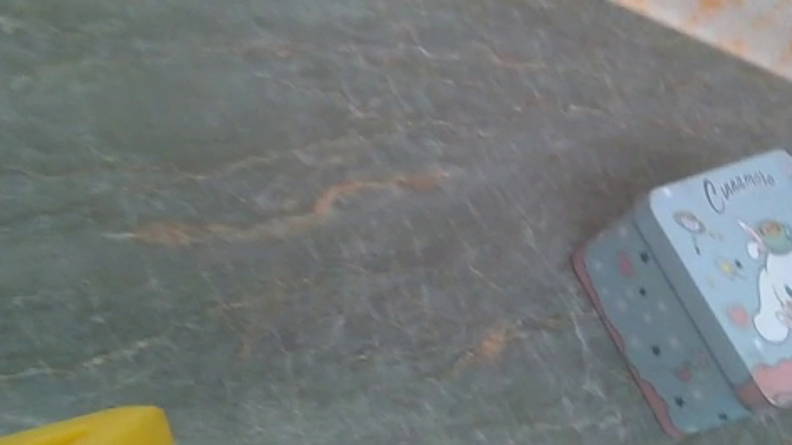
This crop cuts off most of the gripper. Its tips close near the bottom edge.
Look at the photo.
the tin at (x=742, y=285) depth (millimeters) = 355
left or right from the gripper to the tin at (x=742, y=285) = right
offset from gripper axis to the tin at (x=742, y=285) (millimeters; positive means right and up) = (131, -126)
